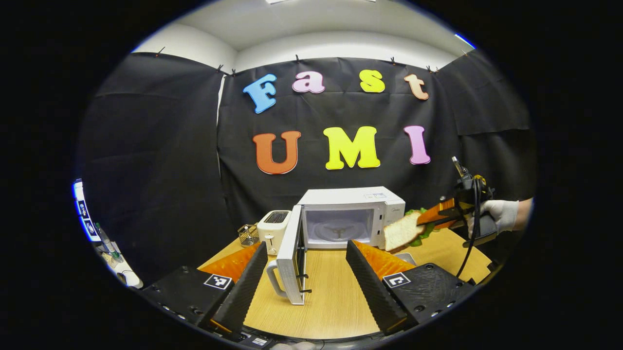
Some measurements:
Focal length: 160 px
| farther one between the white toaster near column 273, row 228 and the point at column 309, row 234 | the point at column 309, row 234 |
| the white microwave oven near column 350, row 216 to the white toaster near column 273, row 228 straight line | 336 mm |
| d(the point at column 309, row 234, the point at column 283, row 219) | 129 mm |
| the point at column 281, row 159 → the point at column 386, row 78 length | 1000 mm |
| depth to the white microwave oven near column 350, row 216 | 647 mm |
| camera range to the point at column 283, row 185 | 911 mm |
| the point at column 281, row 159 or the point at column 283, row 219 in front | the point at column 283, row 219 |
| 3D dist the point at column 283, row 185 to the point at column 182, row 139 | 678 mm |
